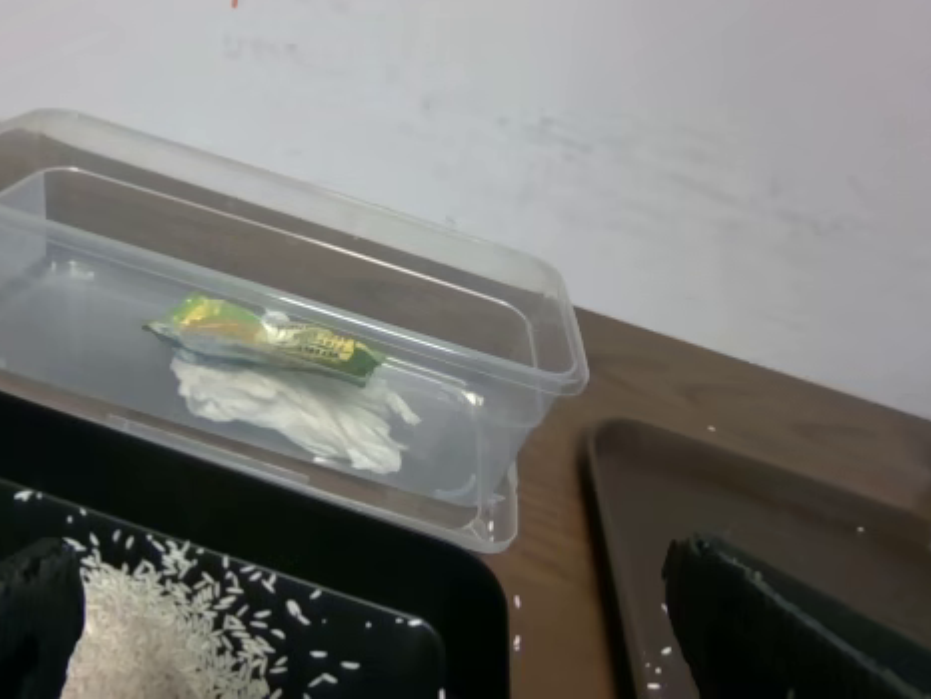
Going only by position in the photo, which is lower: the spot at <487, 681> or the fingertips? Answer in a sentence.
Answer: The spot at <487, 681> is lower in the photo.
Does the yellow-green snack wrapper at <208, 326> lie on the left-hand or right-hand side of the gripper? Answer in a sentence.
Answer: The lateral correction needed for the yellow-green snack wrapper at <208, 326> is to the left.
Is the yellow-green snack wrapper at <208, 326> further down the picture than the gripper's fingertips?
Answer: No.
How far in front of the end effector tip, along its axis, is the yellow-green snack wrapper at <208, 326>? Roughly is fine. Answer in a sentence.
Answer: Depth-wise, along the approach, the yellow-green snack wrapper at <208, 326> lies in front of the fingers by 205 mm.
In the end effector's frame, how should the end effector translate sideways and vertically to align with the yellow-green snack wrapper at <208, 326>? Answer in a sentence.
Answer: In the gripper's own frame, pointing the fingers straight at the yellow-green snack wrapper at <208, 326> calls for a shift of 75 mm to the left and 55 mm down.
